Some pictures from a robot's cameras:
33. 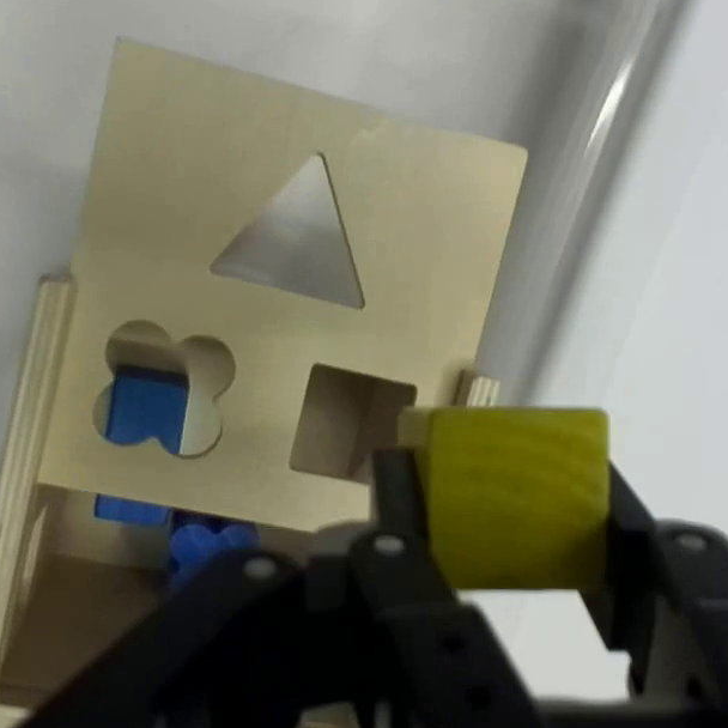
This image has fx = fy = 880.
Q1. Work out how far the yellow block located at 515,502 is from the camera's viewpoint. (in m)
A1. roughly 0.146 m

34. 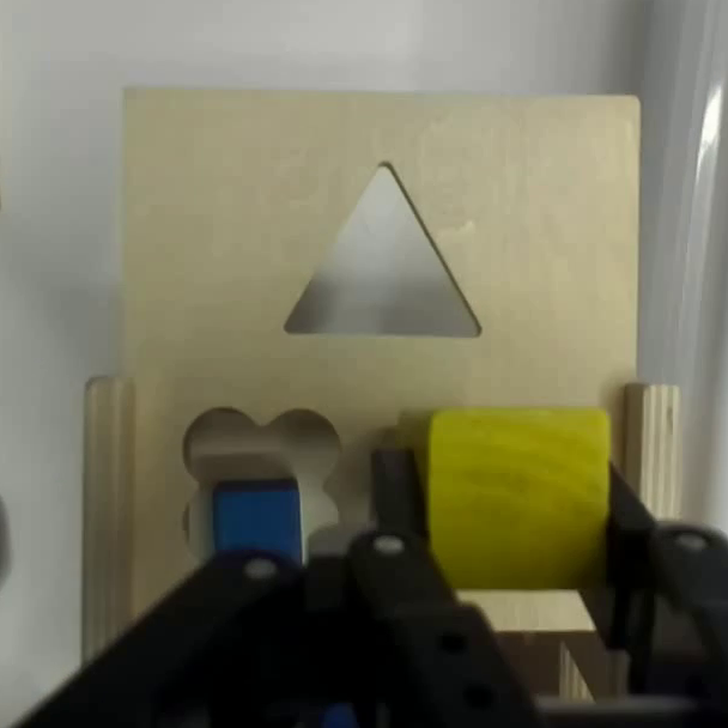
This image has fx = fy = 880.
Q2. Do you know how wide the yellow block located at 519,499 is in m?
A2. roughly 0.030 m

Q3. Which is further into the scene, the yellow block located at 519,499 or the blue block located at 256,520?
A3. the blue block

